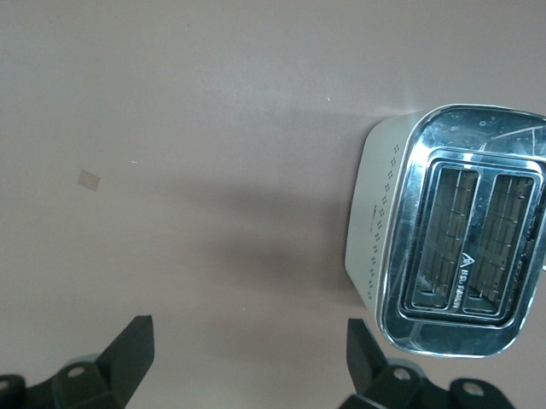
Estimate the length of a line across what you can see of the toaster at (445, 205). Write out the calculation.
True size ≈ 24.6 cm
Opposite edges: (445, 106), (445, 355)
Size in the image = 355 − 106 = 249 px
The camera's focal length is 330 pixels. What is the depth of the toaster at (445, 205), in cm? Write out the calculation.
Distance = focal length × true size / size in the image = 330 × 24.6 / 249 = 32.6 cm
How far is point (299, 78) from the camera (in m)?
0.458
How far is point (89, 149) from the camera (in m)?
0.475
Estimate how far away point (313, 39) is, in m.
0.449
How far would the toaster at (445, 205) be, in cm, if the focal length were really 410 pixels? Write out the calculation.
Distance = focal length × true size / size in the image = 410 × 24.6 / 249 = 40.5 cm
